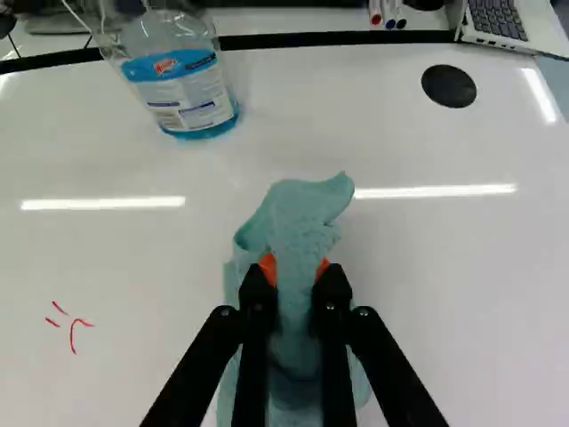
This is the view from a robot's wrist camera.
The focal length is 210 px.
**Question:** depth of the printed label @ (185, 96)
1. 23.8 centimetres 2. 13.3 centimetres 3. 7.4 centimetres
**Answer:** 1

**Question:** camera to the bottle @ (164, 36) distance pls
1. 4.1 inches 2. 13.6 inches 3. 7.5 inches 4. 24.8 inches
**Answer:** 3

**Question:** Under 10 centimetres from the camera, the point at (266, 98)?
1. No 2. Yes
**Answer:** 1

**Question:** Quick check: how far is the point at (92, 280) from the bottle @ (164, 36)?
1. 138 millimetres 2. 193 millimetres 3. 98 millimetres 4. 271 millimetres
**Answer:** 4

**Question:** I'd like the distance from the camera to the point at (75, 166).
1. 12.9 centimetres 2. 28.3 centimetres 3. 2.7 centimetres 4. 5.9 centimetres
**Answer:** 2

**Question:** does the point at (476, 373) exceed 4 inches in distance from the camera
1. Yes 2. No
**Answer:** 1

